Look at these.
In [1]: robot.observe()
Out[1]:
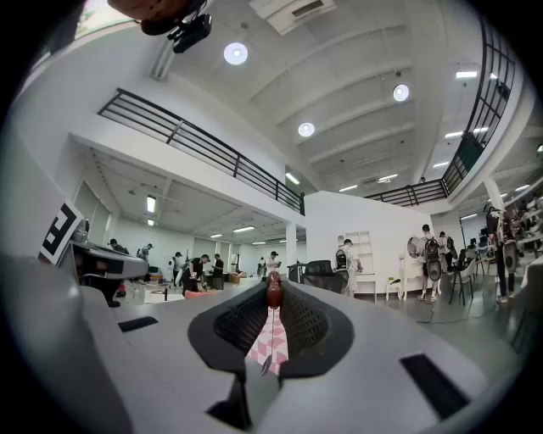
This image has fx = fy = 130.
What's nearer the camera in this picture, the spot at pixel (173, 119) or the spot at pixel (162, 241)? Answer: The spot at pixel (173, 119).
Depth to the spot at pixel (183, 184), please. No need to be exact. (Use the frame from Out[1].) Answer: 2.4 m.
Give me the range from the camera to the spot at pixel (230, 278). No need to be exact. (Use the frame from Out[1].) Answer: 7.3 m.
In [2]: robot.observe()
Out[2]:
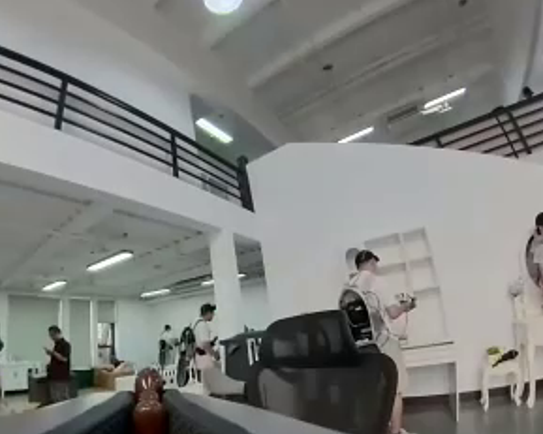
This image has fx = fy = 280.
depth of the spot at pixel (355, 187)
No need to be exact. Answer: 3.9 m.
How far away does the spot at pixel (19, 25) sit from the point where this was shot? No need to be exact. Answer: 2.0 m.
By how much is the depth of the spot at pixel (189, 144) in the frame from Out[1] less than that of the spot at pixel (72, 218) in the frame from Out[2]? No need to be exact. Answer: 0.7 m.
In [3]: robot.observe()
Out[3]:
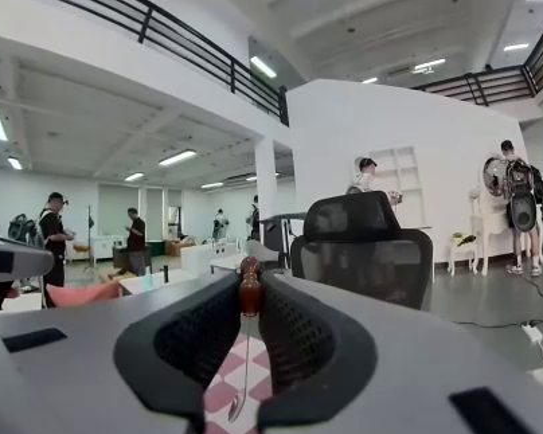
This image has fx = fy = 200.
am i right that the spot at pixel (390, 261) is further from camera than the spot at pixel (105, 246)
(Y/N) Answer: N.
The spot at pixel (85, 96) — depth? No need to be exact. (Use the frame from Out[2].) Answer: 2.6 m.
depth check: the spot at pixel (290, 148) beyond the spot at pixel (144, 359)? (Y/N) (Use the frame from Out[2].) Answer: N.
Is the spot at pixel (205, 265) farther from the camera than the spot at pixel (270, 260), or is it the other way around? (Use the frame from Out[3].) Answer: The spot at pixel (205, 265).
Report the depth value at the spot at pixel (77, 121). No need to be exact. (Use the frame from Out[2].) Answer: 2.4 m.
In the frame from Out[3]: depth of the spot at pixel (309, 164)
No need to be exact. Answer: 3.7 m.
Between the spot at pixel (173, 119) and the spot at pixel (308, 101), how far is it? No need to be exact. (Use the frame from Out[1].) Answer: 4.3 m.
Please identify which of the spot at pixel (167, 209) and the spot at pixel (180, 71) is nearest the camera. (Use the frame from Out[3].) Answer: The spot at pixel (180, 71).
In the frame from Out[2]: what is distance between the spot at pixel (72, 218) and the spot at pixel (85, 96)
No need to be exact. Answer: 1.5 m.
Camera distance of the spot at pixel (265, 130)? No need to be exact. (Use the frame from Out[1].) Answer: 4.0 m.
